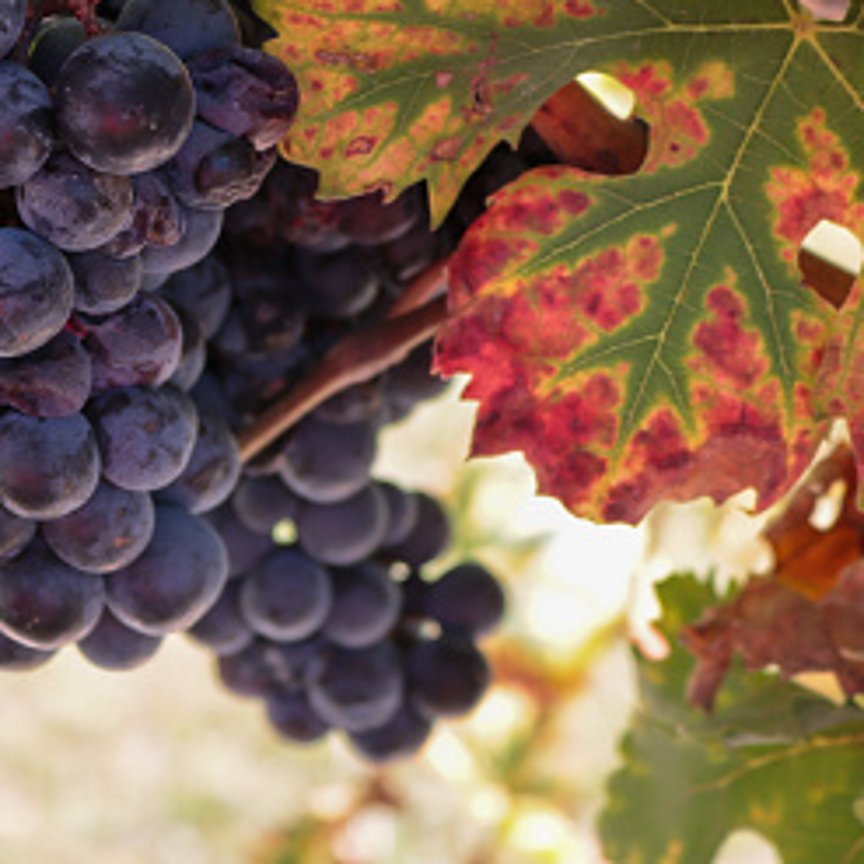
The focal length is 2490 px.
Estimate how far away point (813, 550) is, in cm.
39.6
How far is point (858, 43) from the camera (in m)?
0.323
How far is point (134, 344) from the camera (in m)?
0.315
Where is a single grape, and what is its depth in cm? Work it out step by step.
Pixel: (124, 103)
Opposite edges: (68, 61), (180, 145)
Apparent size = sqrt((180 - 68)^2 + (145 - 61)^2) = 140 px
Real size: about 1.6 cm
Depth = focal length * real size / apparent size = 2490 * 1.6 / 140 = 28.5 cm
